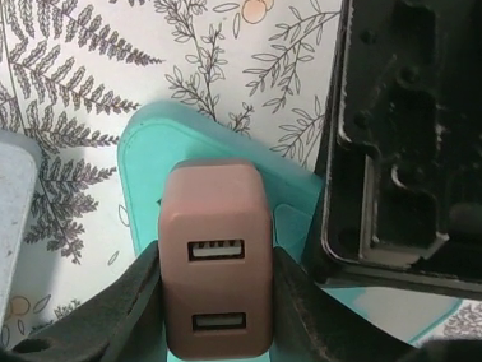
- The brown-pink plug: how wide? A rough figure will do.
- 1 in
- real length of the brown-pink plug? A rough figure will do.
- 2 in
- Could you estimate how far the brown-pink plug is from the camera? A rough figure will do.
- 4 in
